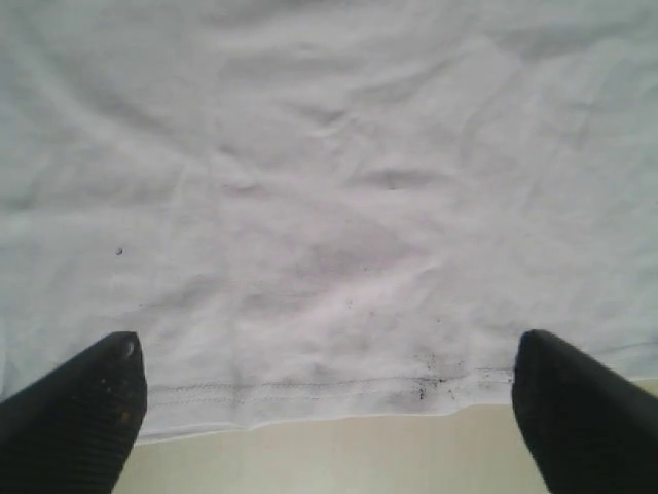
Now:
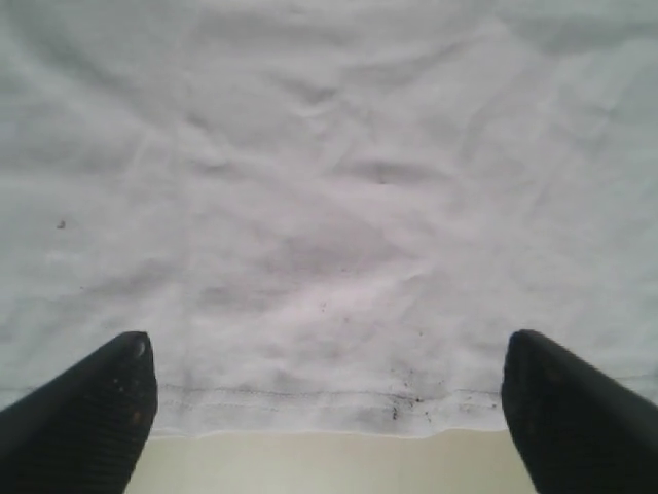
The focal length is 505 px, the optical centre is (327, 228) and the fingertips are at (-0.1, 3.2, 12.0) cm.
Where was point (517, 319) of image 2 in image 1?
[523, 301]
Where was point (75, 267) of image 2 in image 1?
[133, 287]
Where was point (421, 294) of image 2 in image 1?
[435, 285]
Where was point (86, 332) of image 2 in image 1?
[147, 343]
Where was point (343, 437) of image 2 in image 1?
[377, 419]
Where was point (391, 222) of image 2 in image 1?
[403, 224]
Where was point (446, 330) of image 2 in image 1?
[461, 316]
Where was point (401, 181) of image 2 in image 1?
[409, 186]
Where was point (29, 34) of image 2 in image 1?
[79, 88]
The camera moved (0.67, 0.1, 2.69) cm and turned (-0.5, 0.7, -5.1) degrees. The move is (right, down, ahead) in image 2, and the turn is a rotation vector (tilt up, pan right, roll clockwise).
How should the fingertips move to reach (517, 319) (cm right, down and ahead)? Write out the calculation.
In image 1: (523, 301)
Lens distortion: small
With the camera's turn undone = (523, 301) rotated by (0.5, -0.7, 5.1) degrees = (509, 313)
Disparity in x = 509 − 517 = -8 px, too small to triangulate
Estimated depth ≈ 23.6 cm
Right of the camera = (x − centre x) × depth ÷ focal length = (517 − 327) × 23.6 ÷ 505 = 8.9 cm
Down from the camera = (y − centre y) × depth ÷ focal length = (319 − 228) × 23.6 ÷ 505 = 4.3 cm
Offset = (right, down, depth) − fingertips = (8.9, 4.3, 23.6) − (-0.1, 3.2, 12.0) = (9.0, 1.1, 11.6) cm
Between the fingers? no
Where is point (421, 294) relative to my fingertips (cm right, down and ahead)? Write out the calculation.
In image 1: (435, 285)
Lens distortion: small
With the camera's turn undone = (435, 285) rotated by (0.5, -0.7, 5.1) degrees = (423, 289)
Disparity in y = 289 − 294 = -5 px, too small to triangulate
Estimated depth ≈ 22.5 cm
Right of the camera = (x − centre x) × depth ÷ focal length = (421 − 327) × 22.5 ÷ 505 = 4.2 cm
Down from the camera = (y − centre y) × depth ÷ focal length = (294 − 228) × 22.5 ÷ 505 = 2.9 cm
Offset = (right, down, depth) − fingertips = (4.2, 2.9, 22.5) − (-0.1, 3.2, 12.0) = (4.3, -0.3, 10.5) cm
Between the fingers? no
